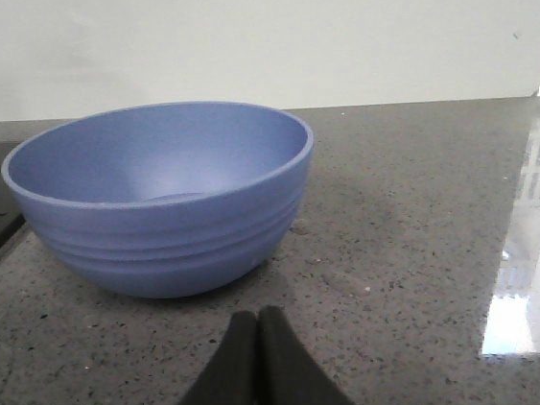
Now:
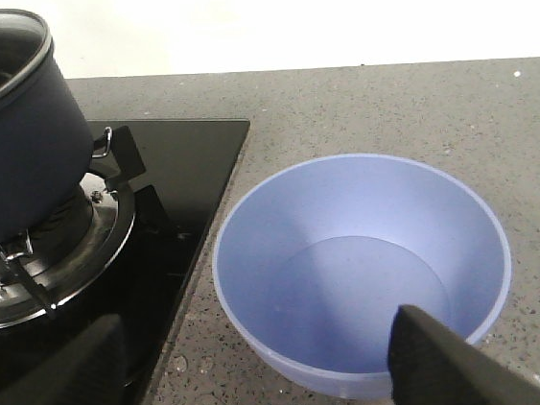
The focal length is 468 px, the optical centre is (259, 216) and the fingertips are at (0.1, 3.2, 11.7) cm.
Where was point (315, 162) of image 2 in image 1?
[139, 108]
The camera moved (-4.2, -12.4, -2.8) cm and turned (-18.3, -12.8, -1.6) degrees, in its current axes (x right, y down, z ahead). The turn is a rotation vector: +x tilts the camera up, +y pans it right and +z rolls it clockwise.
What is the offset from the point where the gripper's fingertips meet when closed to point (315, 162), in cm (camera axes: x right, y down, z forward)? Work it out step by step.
In image 1: (139, 108)
Lens distortion: small
With the camera's turn undone = (139, 108) rotated by (18.3, 12.8, 1.6) degrees = (244, -64)
Disparity in y = -64 - 162 = -226 px
Pixels from centre = -64 - 216 = -280 px
Depth = (focal length · move down - pixels from centre · move ahead) / disparity = (468 · (-12.4) - (-280) · (-2.8)) / (-226) = (-5803.2 - 784) / (-226) = -6587.2 / (-226) = 29.1 cm
Right of the camera = (x - centre x) · depth / focal length = (315 - 259) · 29.1 / 468 = 3.5 cm
Down from the camera = (y - centre y) · depth / focal length = (162 - 216) · 29.1 / 468 = -3.4 cm
From the fingertips = (right, down, depth) - fingertips = (3.5, -3.4, 29.1) - (0.1, 3.2, 11.7) = (3.4, -6.6, 17.4) cm
Between the fingers? no
